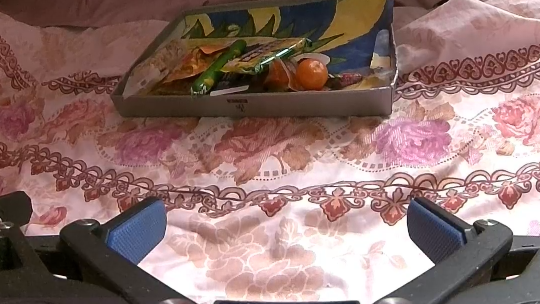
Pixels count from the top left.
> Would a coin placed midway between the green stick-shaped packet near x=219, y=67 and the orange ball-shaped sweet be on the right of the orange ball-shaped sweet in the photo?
No
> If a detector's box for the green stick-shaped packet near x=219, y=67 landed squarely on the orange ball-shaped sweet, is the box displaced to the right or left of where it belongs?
Right
